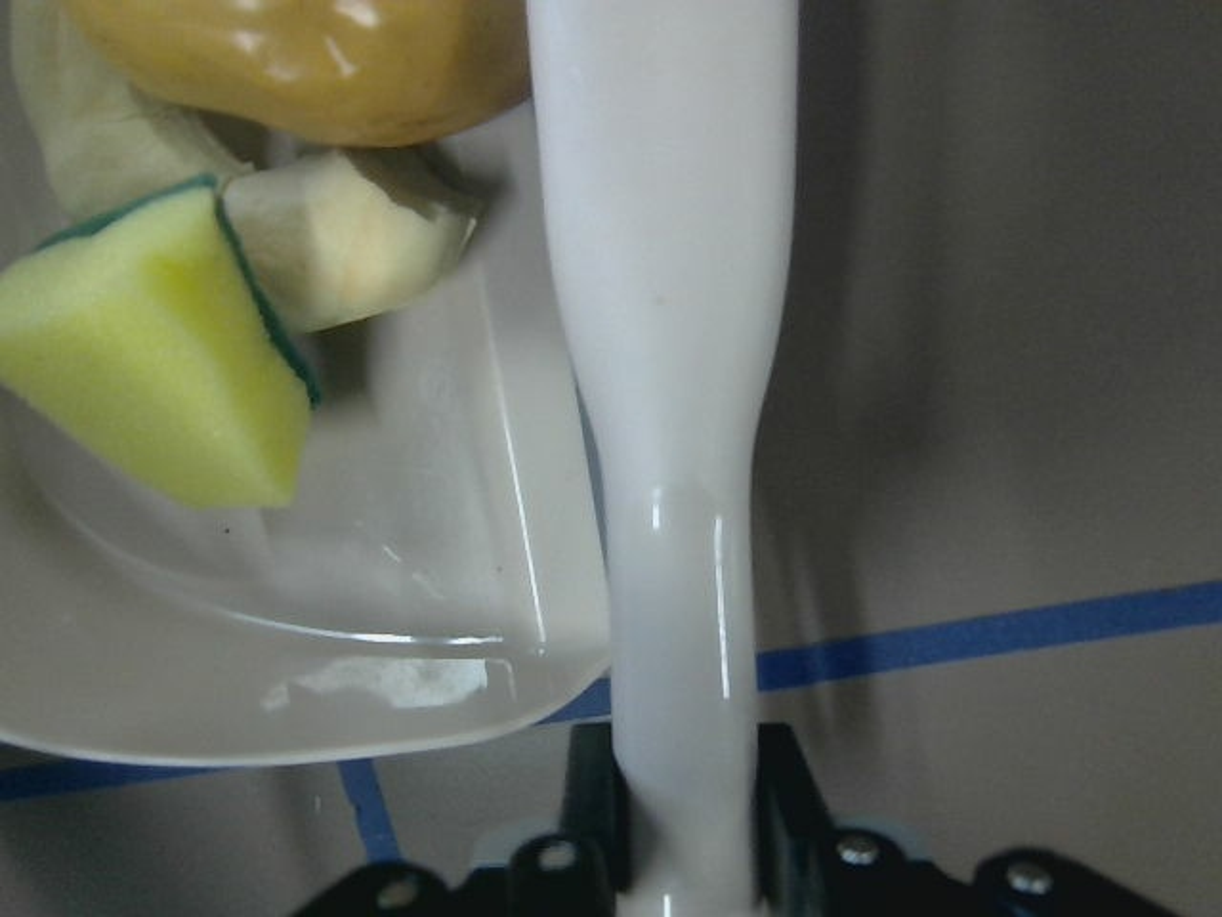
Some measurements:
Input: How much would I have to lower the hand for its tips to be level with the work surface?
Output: 57 millimeters
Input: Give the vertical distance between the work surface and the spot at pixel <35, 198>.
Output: 0 millimeters
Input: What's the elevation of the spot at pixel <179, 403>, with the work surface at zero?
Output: 54 millimeters
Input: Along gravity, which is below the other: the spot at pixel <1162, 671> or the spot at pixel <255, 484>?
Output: the spot at pixel <1162, 671>
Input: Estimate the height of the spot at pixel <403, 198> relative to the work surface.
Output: 28 millimeters
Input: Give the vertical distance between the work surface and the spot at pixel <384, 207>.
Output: 31 millimeters
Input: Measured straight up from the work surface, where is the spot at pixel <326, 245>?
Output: 34 millimeters
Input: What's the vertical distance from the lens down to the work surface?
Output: 199 millimeters
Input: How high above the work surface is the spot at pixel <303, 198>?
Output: 35 millimeters
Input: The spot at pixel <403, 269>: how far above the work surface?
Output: 27 millimeters
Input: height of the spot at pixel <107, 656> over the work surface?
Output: 19 millimeters
